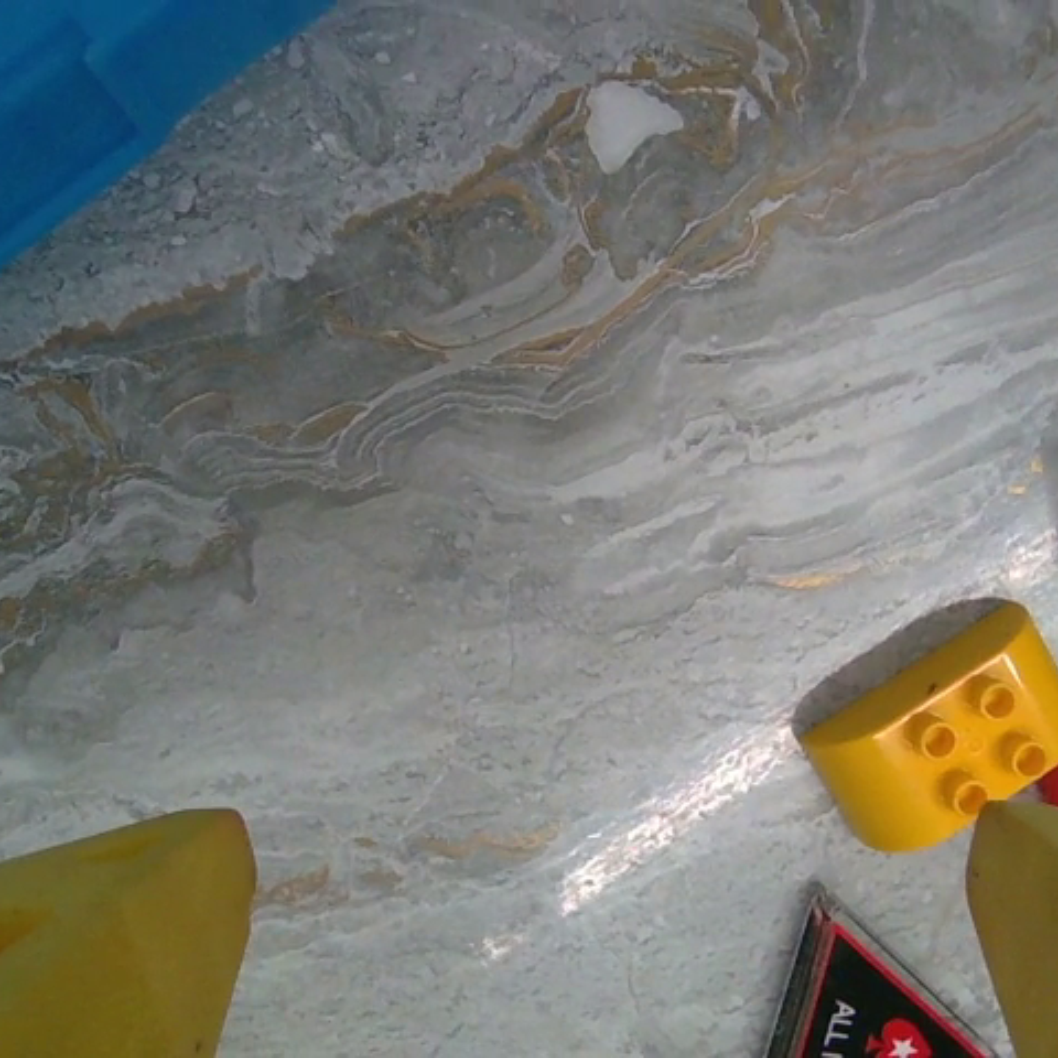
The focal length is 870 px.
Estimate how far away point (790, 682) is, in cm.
20.9
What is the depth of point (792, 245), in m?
0.199
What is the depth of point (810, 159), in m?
0.198
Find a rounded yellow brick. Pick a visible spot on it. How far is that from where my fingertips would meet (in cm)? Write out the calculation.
Where the fingertips would meet: at (607, 855), depth ≈ 9.3 cm
Rounded yellow brick: at (942, 724), depth ≈ 19.0 cm
Forward = object depth - fingertip depth = 19.0 - 9.3 = 9.7 cm
Right of the fingertips ≈ 7.5 cm
Down from the fingertips ≈ 0.8 cm
Distance = sqrt(forward^2 + right^2 + down^2) = sqrt(9.7^2 + 7.5^2 + 0.8^2) = 12.3 cm
